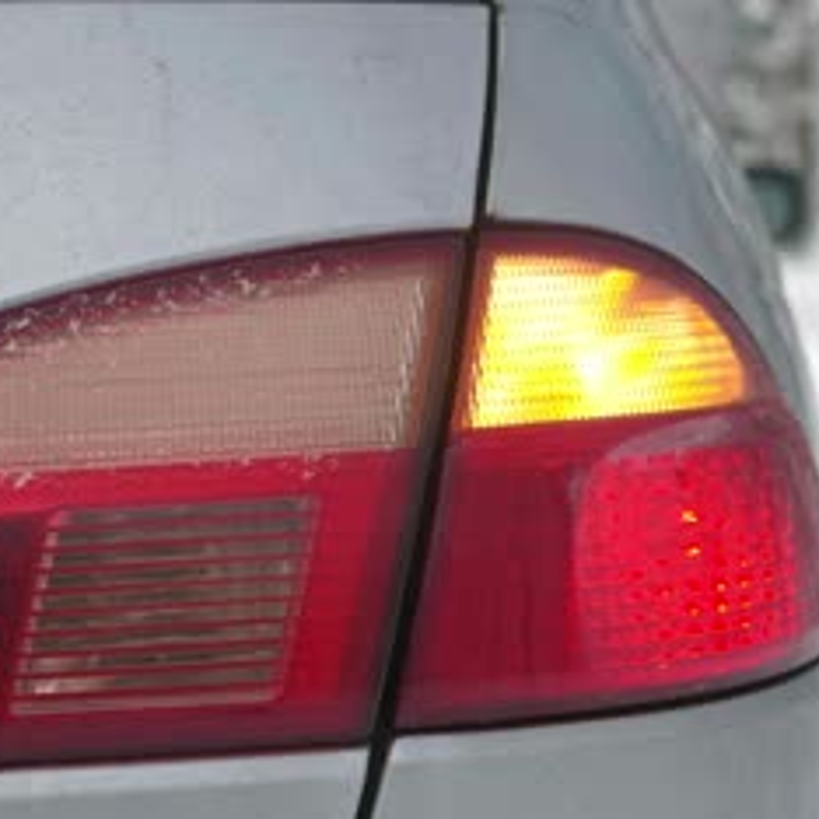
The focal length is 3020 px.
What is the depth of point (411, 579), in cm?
130.0
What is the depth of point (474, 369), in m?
1.304
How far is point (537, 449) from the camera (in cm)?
130.9
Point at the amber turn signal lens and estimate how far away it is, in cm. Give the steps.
Position in the image: (593, 344)
Endpoints: (477, 341), (740, 358)
Size in the image = √((740 − 477)² + (358 − 341)²) = 264 px
True size ≈ 11.5 cm
Depth = focal length × true size ÷ size in the image = 3020 × 11.5 ÷ 264 = 131.6 cm
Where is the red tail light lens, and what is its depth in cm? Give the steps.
Position in the image: (614, 498)
Endpoints: (603, 705), (624, 246)
Size in the image = √((624 − 603)² + (705 − 246)²) = 459 px
True size ≈ 20.0 cm
Depth = focal length × true size ÷ size in the image = 3020 × 20.0 ÷ 459 = 131.6 cm
